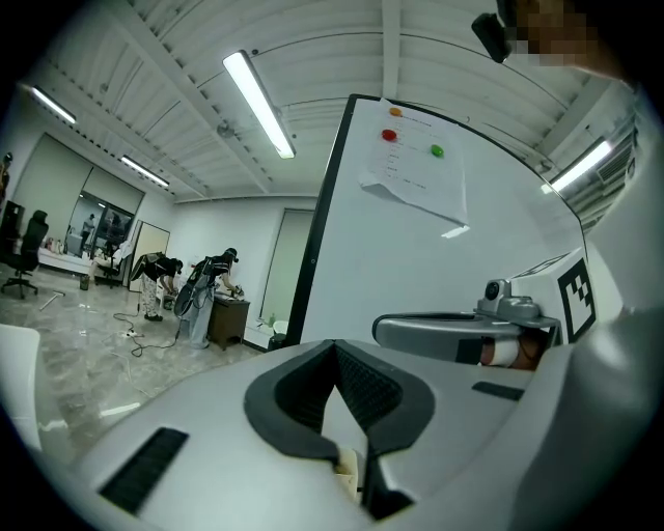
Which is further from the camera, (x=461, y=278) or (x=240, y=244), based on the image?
(x=240, y=244)

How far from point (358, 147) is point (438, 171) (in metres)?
0.155

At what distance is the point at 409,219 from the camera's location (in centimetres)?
21.9

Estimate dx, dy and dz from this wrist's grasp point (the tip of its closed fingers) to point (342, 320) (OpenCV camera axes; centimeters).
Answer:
(0.6, 2.0, 8.9)

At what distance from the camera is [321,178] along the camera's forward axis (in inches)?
93.52

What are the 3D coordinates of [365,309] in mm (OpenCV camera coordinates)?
(44, 58, 200)

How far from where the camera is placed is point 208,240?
2.972 m

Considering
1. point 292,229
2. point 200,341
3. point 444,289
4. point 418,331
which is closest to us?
point 418,331

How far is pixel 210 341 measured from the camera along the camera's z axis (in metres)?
2.020

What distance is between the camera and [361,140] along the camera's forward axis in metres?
0.250

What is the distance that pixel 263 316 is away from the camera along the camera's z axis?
8.641ft

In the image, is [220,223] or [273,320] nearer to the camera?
[273,320]

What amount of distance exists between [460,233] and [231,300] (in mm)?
2876

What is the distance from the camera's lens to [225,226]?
298.2cm

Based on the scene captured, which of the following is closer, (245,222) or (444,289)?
(444,289)

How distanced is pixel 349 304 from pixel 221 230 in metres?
3.784

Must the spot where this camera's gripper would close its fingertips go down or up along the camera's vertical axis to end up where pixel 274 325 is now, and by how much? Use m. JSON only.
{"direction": "down", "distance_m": 0.713}

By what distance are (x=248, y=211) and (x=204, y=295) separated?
1.983 metres

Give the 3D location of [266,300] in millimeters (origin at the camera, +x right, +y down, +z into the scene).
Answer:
(-1200, 629, 2689)

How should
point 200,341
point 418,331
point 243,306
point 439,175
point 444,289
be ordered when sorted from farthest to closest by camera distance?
point 243,306
point 200,341
point 439,175
point 444,289
point 418,331

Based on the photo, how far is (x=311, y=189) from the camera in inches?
106.14

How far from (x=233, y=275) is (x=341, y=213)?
320.2cm

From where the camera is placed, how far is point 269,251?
2.798 m

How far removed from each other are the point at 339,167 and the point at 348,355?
0.269 m

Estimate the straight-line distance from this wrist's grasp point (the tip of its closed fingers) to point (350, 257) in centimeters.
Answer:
12.3

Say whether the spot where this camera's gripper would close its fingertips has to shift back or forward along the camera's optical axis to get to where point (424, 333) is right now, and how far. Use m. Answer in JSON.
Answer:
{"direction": "back", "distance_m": 0.022}

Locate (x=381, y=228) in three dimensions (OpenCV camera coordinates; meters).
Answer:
(0.071, -0.054, 0.218)
